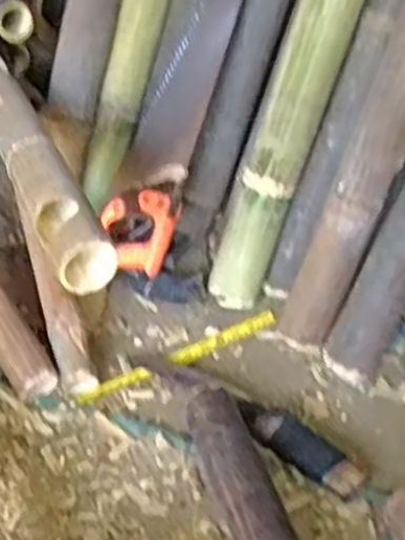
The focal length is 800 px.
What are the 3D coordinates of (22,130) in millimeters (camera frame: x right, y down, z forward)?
(-206, -160, 897)

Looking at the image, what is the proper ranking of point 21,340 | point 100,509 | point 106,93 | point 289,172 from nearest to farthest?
1. point 100,509
2. point 21,340
3. point 289,172
4. point 106,93

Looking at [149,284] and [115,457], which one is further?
[149,284]

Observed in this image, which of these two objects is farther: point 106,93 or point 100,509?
point 106,93

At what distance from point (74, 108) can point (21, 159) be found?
0.28 meters

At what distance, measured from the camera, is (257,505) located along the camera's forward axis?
0.73 meters

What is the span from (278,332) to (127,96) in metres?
0.39

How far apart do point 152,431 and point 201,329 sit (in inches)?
7.46

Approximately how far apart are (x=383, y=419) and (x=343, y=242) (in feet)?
0.67

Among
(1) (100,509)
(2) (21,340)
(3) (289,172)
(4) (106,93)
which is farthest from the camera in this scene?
(4) (106,93)

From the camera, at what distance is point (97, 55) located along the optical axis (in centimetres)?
107.3

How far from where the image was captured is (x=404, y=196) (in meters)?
0.89

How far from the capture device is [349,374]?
37.43 inches

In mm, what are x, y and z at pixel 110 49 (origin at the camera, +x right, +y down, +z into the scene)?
(-125, -299, 1075)

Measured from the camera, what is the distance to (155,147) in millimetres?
1056

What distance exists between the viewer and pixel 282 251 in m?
1.03

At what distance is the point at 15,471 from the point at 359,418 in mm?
390

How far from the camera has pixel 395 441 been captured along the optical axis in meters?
0.91

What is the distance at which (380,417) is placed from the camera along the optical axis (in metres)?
0.93

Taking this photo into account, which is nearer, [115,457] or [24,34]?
[115,457]

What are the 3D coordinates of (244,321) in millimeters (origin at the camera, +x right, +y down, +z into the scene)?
(51, 65, 1017)

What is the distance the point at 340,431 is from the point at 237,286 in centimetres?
22.1

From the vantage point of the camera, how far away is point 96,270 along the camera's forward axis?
0.74m
